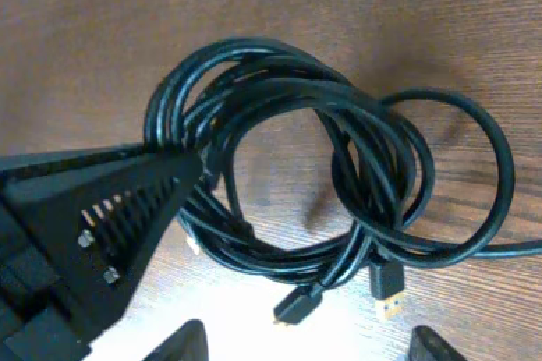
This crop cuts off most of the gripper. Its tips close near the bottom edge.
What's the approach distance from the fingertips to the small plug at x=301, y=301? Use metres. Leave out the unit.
0.100
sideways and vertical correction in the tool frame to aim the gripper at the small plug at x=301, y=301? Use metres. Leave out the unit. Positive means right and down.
[-0.005, 0.071]
